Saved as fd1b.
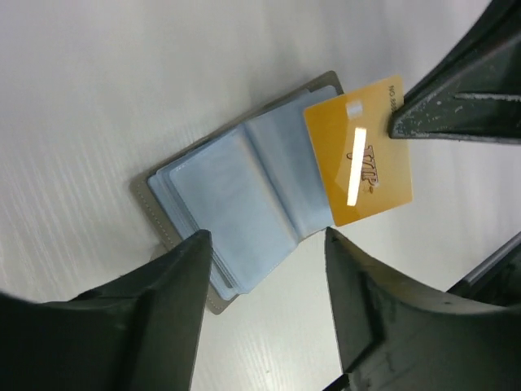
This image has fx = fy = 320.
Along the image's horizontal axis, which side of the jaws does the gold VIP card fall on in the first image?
right
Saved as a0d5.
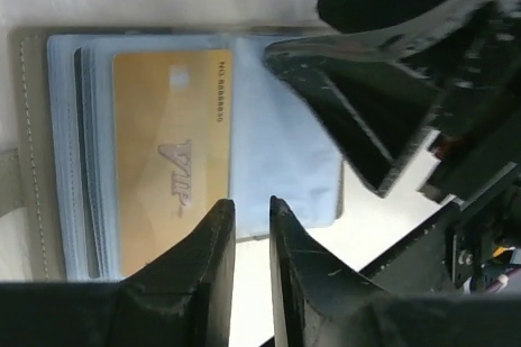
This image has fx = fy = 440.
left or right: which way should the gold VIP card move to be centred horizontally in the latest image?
right
